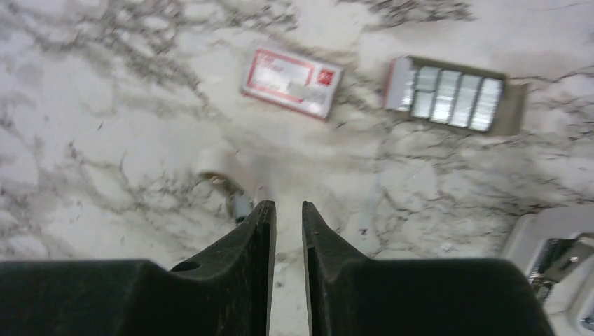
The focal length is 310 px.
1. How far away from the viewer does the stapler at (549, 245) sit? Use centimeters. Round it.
Close to 19 cm.
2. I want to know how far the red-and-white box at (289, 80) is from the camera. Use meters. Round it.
It's 0.22 m away.
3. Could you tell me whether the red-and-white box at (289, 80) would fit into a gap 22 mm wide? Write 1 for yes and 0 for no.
0
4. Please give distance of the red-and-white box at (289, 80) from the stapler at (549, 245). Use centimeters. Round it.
Around 20 cm.
